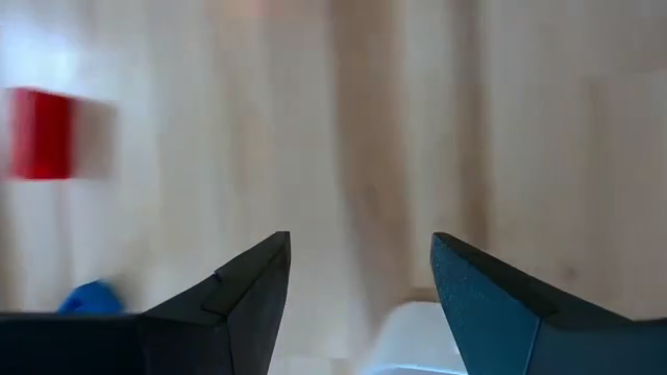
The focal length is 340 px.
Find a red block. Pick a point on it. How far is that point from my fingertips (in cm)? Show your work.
Where the fingertips would meet: pixel (367, 249), depth ≈ 11.0 cm
Red block: pixel (43, 141), depth ≈ 23.8 cm
Forward = object depth − fingertip depth = 23.8 − 11.0 = 12.8 cm
Right of the fingertips ≈ -21.9 cm
Down from the fingertips ≈ -5.5 cm
Distance = √(forward² + right² + down²) = √(12.8² + (-21.9)² + (-5.5)²) = 26.0 cm
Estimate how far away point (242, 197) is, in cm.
22.3
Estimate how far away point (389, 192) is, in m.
0.200
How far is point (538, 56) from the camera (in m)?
0.176
